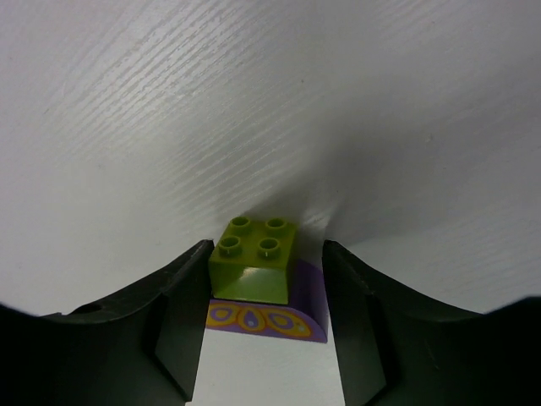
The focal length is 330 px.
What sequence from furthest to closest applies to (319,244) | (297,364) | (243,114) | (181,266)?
(297,364)
(319,244)
(243,114)
(181,266)

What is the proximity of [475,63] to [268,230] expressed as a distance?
9.6cm

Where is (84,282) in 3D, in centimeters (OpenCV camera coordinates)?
(-11.0, 4.9, 19.8)

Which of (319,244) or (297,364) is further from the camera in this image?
(297,364)

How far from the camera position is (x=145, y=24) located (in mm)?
123

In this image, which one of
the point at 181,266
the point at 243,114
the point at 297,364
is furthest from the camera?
the point at 297,364

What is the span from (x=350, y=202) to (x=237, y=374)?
14.0 cm

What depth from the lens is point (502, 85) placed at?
0.109 m

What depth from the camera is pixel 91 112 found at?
14.4 cm

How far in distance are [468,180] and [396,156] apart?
1.13 inches

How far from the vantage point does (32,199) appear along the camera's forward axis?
0.175 metres

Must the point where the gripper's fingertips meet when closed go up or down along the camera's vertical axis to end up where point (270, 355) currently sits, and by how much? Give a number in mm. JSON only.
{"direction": "down", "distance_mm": 70}

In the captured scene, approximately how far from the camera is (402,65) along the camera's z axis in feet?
0.369

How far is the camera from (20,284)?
0.695ft

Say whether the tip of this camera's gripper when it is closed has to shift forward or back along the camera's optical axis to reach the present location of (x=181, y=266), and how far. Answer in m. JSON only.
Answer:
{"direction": "back", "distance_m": 0.039}

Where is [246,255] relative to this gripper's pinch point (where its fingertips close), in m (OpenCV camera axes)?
(-0.008, 0.000, -0.019)

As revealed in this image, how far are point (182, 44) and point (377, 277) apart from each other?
0.107 meters

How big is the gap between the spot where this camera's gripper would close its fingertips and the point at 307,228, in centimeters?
2.0

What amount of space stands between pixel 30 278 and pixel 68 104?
0.125m

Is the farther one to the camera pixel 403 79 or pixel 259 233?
pixel 259 233

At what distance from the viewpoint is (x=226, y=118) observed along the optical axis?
0.439 feet

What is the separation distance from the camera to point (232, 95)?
12.9cm

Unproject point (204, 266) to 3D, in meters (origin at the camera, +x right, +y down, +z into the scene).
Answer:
(-0.025, 0.025, 0.129)

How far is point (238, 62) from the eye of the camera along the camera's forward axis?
0.123 metres

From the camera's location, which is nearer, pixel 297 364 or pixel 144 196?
pixel 144 196

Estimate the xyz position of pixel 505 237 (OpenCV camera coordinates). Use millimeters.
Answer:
(96, 14, 133)

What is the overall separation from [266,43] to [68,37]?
0.264 ft
